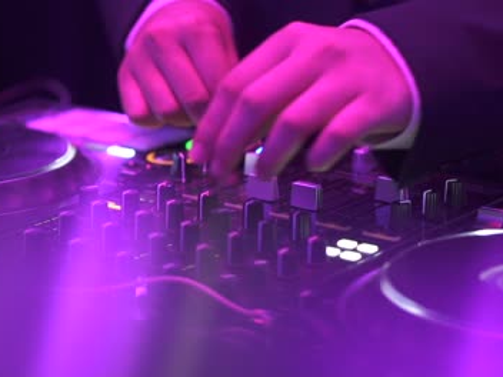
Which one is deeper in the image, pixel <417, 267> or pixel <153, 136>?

pixel <153, 136>

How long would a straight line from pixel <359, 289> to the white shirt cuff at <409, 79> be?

6.5 inches

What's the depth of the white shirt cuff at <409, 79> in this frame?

33.4 inches

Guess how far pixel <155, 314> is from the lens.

30.0 inches

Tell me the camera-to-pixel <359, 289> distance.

29.4 inches

